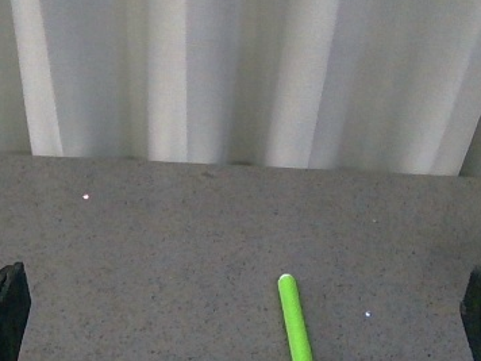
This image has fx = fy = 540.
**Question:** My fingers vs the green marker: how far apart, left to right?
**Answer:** right 0.073 meters

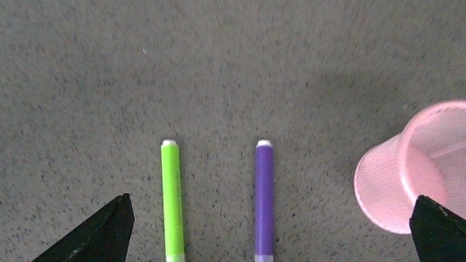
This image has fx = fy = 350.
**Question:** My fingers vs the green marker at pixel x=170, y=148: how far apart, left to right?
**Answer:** left 0.065 meters

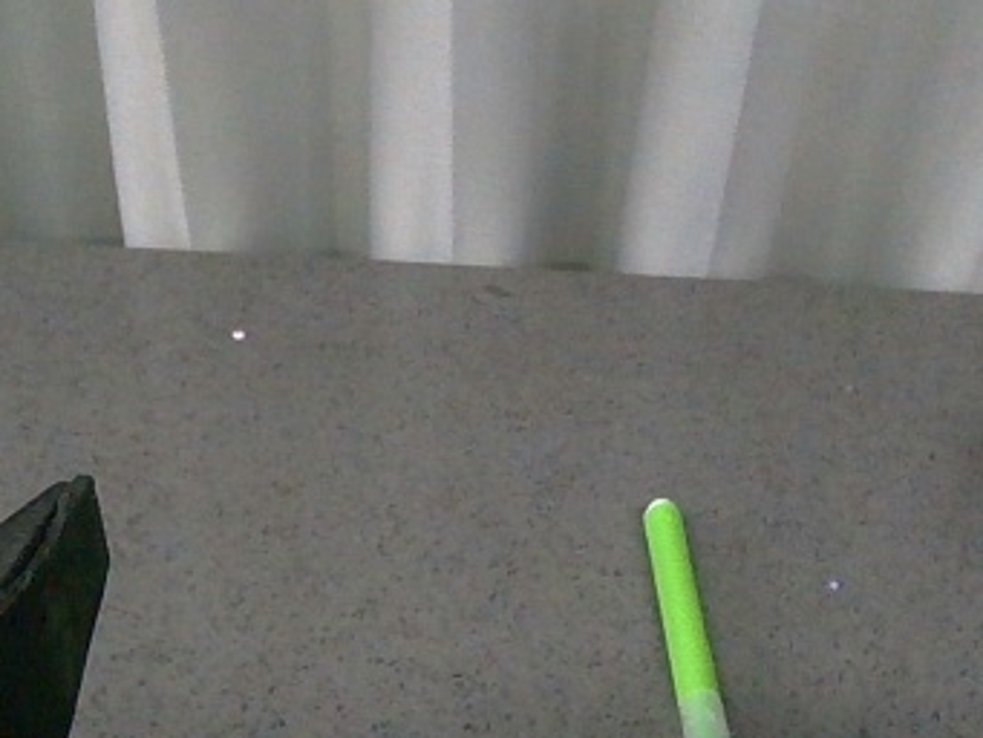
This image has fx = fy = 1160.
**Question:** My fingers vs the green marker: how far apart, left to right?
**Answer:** right 0.078 meters

